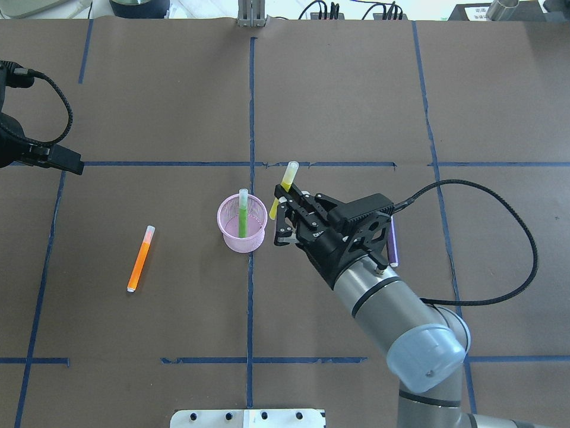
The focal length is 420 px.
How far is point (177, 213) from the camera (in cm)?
85.8
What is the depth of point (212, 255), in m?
0.824
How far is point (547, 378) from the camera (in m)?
0.750
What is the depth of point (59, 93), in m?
0.963
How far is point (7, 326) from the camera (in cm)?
77.5
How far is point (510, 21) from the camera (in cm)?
105.0
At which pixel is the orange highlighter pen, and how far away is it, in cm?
(150, 229), 83.4 cm
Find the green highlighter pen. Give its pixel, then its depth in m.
(242, 224), 0.793 m
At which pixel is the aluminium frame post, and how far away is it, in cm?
(252, 13), 99.2 cm
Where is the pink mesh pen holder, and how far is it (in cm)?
(241, 224), 79.3 cm
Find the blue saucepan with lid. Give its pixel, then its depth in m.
(124, 9), 1.105 m
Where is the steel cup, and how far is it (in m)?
(499, 10), 1.075 m
